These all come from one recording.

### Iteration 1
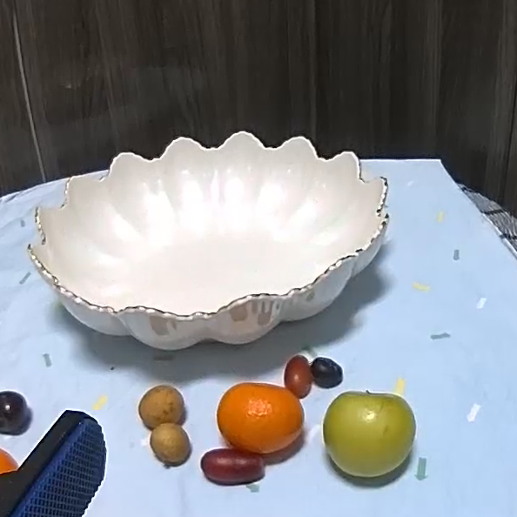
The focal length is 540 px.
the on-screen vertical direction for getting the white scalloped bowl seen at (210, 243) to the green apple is down
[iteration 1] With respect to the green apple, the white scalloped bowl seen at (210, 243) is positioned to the left in the frame.
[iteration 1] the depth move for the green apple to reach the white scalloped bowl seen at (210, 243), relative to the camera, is farther

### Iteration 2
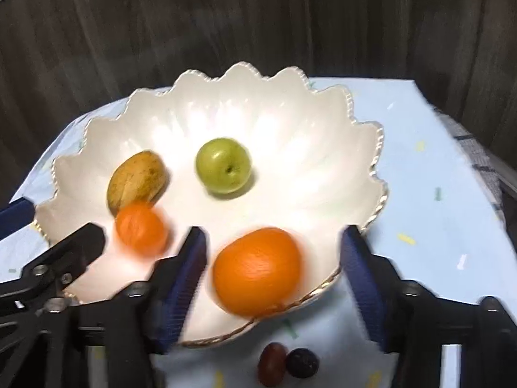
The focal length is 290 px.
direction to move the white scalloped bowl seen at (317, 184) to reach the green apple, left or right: left
